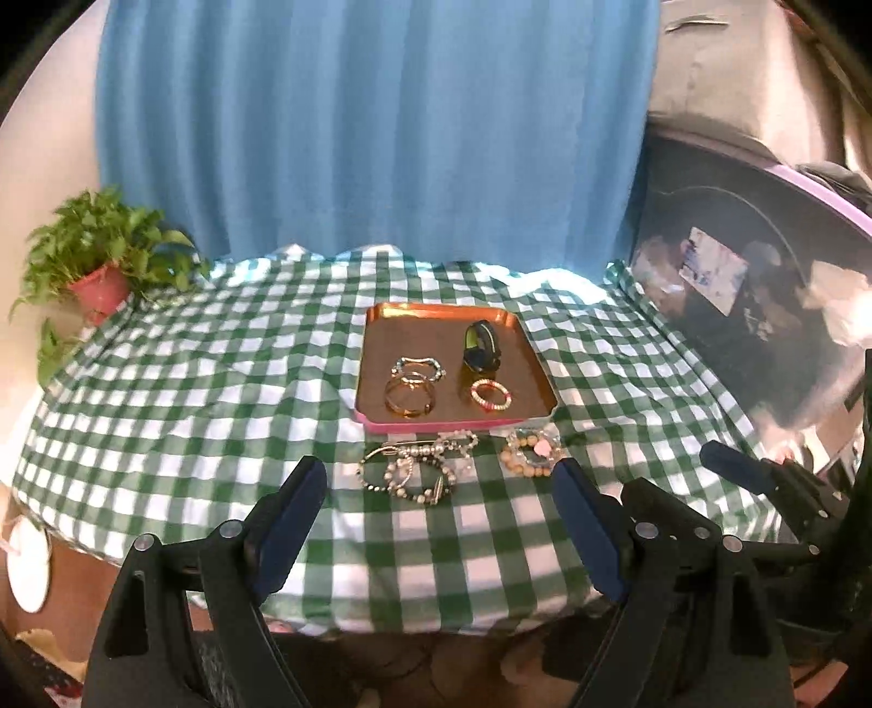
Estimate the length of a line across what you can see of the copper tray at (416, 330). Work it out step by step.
True span: about 26.0 cm
Edges: (360, 368), (542, 368)
Apparent span = 542 - 360 = 182 px
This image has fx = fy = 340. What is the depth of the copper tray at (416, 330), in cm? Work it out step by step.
Distance from the camera = focal length * true span / apparent span = 340 * 26.0 / 182 = 48.6 cm
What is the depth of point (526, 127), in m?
0.486
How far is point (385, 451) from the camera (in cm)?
35.5
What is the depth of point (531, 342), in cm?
54.5
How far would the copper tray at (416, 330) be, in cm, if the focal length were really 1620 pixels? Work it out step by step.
Distance from the camera = focal length * true span / apparent span = 1620 * 26.0 / 182 = 231.4 cm
